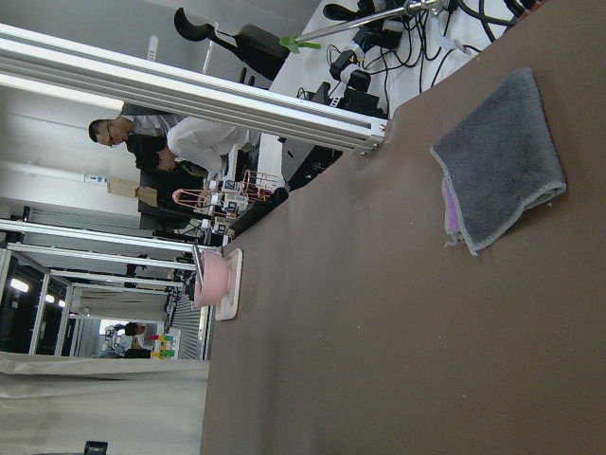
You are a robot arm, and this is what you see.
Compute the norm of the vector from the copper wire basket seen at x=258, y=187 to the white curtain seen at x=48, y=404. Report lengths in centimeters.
138.2 cm
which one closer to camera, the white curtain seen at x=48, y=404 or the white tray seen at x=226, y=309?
The white tray
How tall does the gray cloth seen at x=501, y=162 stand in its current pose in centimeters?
1.7 cm
